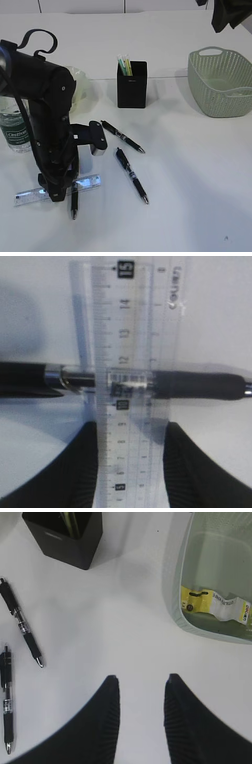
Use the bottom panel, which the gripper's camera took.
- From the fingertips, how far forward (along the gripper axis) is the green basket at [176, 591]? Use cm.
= 23.8
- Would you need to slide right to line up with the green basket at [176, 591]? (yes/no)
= yes
